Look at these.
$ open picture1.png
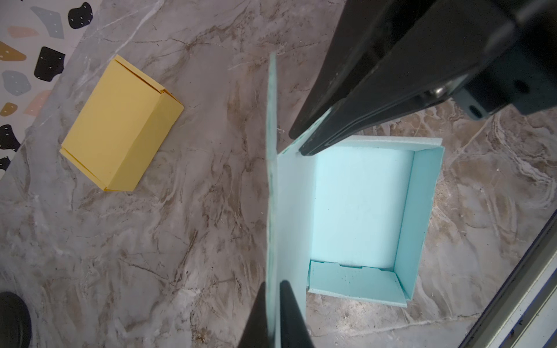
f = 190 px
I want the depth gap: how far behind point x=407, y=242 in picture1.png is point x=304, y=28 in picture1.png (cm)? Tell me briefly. 6.0 cm behind.
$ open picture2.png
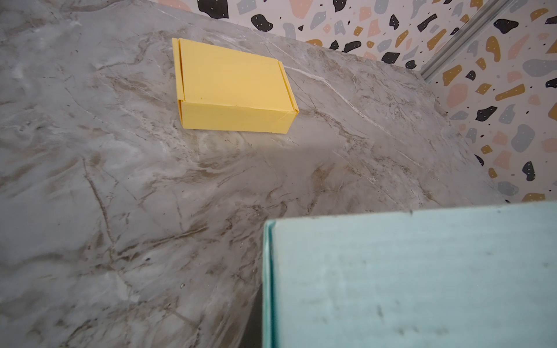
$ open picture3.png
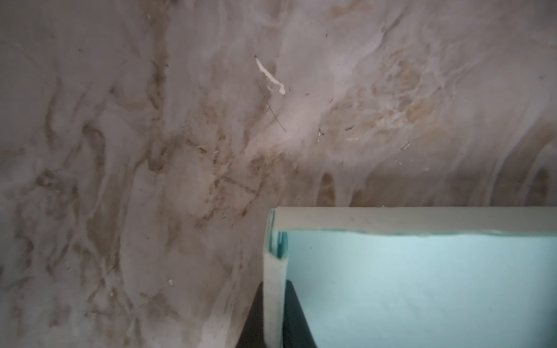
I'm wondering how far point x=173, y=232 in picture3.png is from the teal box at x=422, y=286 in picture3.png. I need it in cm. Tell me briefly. That's roughly 12.7 cm.
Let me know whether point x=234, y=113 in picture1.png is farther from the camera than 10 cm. yes
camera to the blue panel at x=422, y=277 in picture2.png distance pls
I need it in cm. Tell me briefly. It's 5.7 cm away.
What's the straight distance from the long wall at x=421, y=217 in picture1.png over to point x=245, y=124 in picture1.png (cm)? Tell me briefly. It comes to 23.6 cm.
